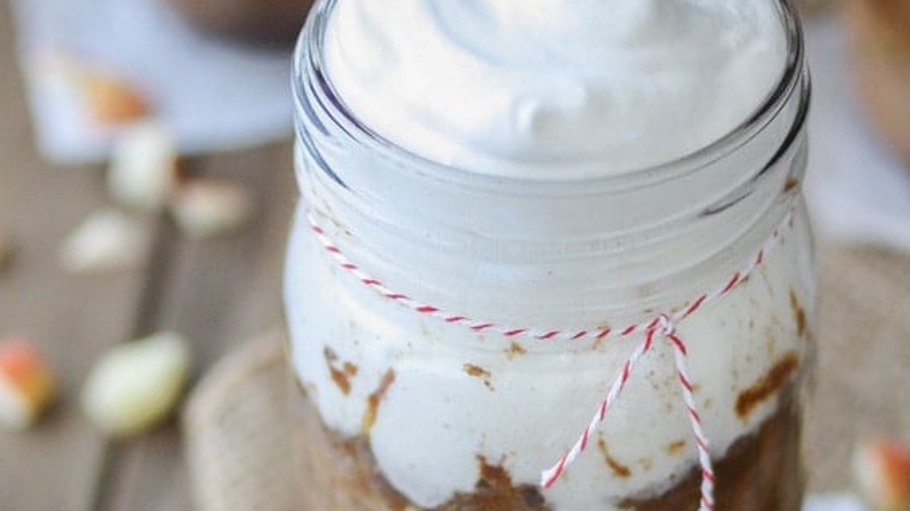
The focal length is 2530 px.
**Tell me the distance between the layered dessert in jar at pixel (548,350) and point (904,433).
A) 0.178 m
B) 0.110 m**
A)

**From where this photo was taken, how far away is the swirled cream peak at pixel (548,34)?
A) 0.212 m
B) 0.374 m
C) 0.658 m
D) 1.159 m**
B)

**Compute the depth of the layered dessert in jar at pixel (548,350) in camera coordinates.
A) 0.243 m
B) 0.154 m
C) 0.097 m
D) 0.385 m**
D)

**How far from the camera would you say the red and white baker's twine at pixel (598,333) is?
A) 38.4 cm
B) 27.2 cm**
A)

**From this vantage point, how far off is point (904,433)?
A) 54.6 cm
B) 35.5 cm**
A)

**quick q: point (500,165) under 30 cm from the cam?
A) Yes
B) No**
B)

